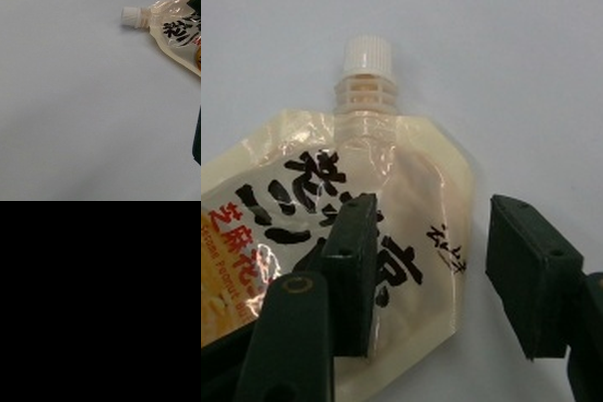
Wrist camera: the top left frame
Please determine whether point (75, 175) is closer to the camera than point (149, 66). Yep.
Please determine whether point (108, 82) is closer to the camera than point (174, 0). Yep.
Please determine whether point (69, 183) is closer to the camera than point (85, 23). Yep.
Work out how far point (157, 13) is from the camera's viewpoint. Approximately 9.7 inches.
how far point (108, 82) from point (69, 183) Approximately 3.6 inches.
